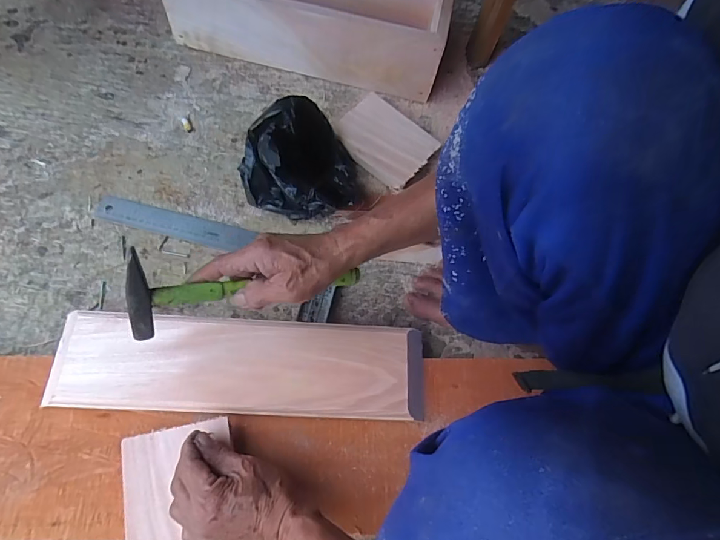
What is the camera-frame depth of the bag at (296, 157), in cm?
57.7
